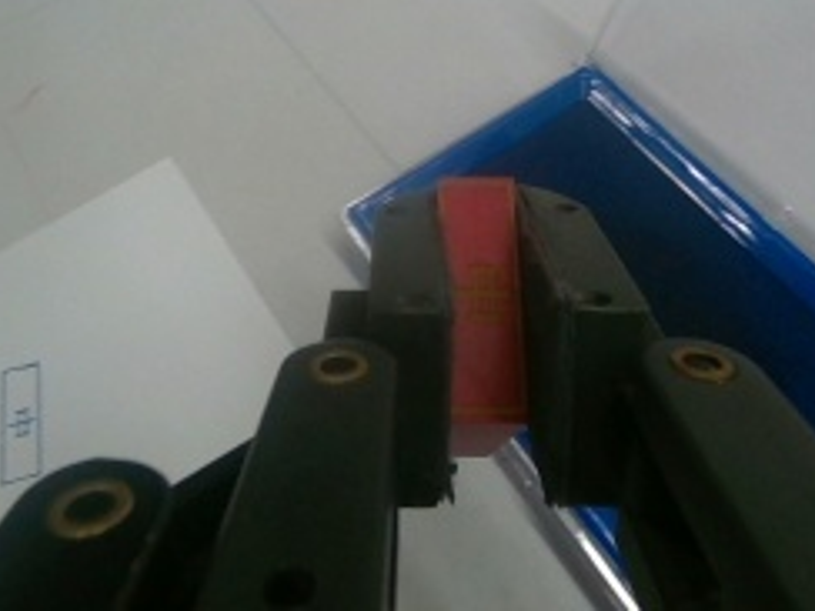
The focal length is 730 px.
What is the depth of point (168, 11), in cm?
25.5
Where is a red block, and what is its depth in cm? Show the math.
Location: (475, 225)
Edges: (476, 177), (489, 451)
Size in pixels = √((489 − 476)² + (451 − 177)²) = 274 px
Real size ≈ 4.0 cm
Distance from the camera = focal length × real size / size in pixels = 730 × 4.0 / 274 = 10.7 cm
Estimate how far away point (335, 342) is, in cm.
7.6
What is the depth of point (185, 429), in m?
0.180
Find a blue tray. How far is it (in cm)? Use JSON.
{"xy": [736, 292], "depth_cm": 17.1}
